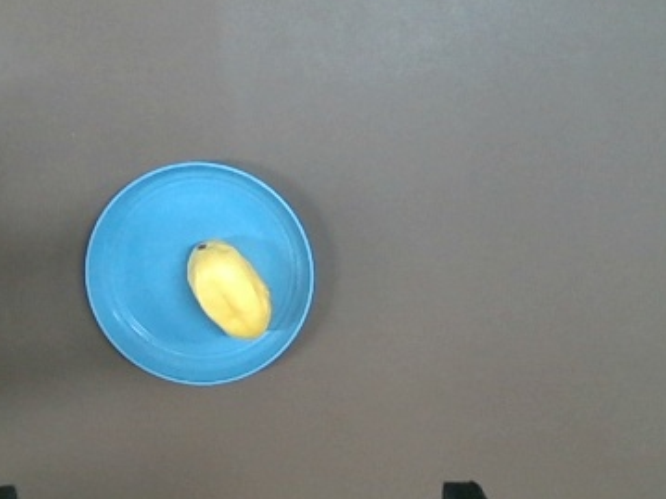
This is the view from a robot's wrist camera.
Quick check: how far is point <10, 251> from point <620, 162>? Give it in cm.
Around 54.4 centimetres
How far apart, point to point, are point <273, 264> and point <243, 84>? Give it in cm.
Around 15.7 centimetres
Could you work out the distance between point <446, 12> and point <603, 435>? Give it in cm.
Around 41.2 centimetres
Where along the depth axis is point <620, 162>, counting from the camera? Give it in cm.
Around 63.8 centimetres
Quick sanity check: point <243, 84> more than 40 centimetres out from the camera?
Yes
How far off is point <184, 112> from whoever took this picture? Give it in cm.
Around 60.9 centimetres
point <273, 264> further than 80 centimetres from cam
No
